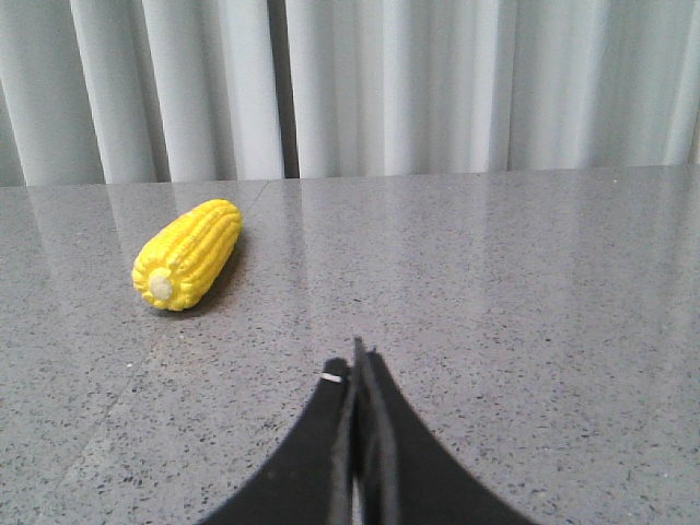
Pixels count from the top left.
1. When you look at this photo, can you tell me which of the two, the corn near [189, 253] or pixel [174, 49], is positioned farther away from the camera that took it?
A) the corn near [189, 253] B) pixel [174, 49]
B)
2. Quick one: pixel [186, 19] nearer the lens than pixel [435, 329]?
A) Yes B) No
B)
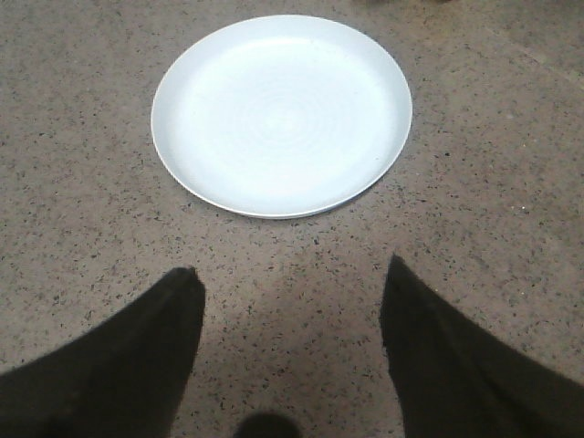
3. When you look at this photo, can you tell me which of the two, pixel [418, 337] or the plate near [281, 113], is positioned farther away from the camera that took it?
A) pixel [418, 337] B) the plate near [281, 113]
B)
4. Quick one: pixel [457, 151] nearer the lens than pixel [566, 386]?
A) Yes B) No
B)
